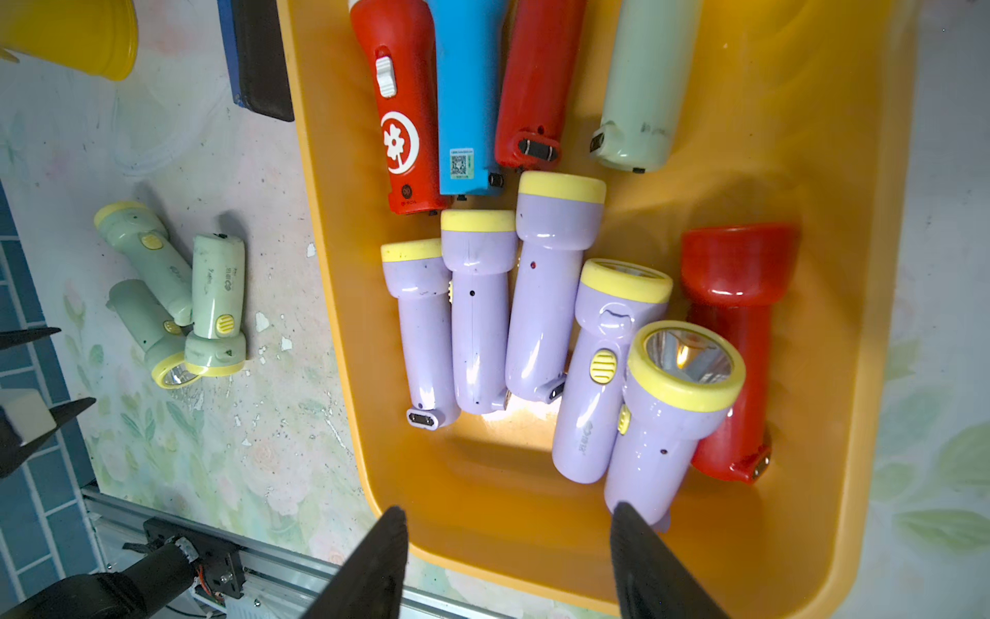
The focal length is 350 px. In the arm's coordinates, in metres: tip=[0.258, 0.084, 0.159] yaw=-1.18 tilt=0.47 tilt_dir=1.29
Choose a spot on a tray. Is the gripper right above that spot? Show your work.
Tray: pixel (862, 269)
Going straight down, the gripper lands at: (574, 382)
Gap right in the image ≈ 0.103 m
Gap up in the image ≈ 0.063 m
Image right, in the arm's axes = (cos(yaw), sin(yaw)) = (cos(-1.18), sin(-1.18)) = (0.381, -0.925)
Image up, in the arm's axes = (-sin(yaw), cos(yaw)) = (0.925, 0.381)
Move = gap right × image right + gap up × image up = 0.103 × (0.381, -0.925) + 0.063 × (0.925, 0.381) = (0.098, -0.071) m
New position = tip + move = (0.258, 0.084) + (0.098, -0.071) = (0.356, 0.013) m
Distance to move = √(0.098² + (-0.071)²) = 0.121 m
Lined up (within 0.02 m)? 0.121 ≥ 0.02, so no
